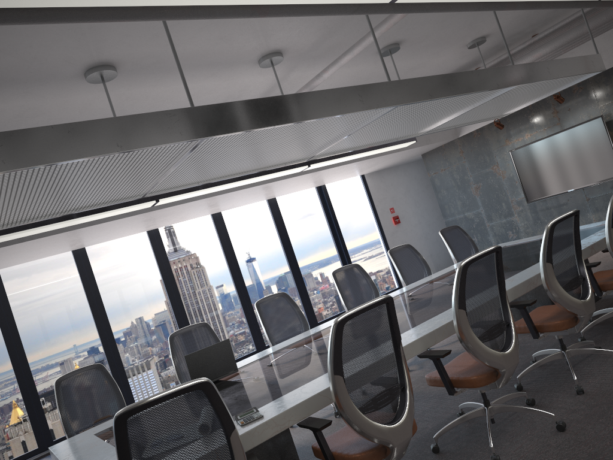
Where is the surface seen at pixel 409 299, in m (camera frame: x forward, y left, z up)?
(4.91, -0.95, -0.64)

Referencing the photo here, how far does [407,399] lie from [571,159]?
22.5 feet

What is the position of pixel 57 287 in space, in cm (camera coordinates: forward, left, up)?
(760, 356, -82)

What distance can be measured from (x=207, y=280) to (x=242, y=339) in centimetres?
115

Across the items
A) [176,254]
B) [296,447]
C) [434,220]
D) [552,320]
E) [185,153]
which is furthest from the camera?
[434,220]

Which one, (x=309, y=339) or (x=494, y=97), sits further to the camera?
(x=494, y=97)

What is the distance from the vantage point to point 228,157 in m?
3.89

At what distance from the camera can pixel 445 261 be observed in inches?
461

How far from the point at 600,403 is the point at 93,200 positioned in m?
3.62

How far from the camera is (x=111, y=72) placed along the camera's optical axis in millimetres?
4189

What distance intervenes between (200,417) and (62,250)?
19.3ft

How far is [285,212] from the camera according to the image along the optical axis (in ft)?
32.5

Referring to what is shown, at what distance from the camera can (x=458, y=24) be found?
604cm

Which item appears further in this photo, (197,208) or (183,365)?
(197,208)

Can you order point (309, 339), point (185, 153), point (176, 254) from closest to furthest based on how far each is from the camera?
point (185, 153) → point (309, 339) → point (176, 254)

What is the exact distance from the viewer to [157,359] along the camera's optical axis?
812cm

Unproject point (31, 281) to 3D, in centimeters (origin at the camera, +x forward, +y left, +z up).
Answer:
(744, 385, -73)

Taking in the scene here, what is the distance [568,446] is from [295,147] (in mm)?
2812

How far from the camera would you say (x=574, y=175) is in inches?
324

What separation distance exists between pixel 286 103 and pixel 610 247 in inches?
110

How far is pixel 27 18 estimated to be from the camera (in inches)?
88.3

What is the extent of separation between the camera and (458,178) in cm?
1015

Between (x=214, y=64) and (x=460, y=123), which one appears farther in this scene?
(x=460, y=123)
